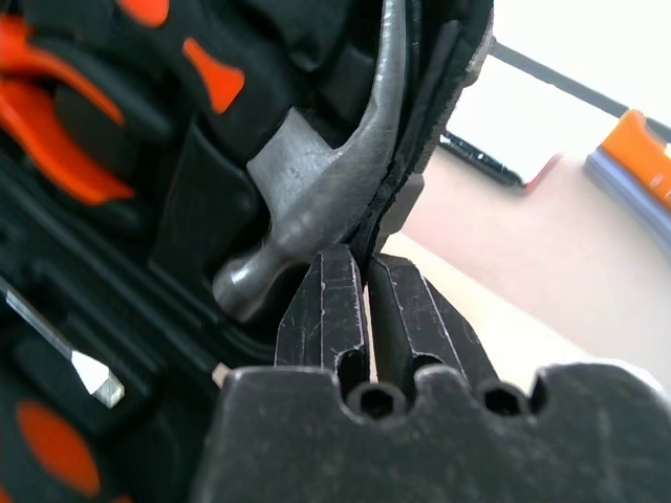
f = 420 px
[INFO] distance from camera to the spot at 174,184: 0.097 m
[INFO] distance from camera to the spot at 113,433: 0.132 m
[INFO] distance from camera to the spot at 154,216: 0.131 m
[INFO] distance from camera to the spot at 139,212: 0.134 m
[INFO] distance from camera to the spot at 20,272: 0.152 m
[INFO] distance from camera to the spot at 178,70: 0.124 m
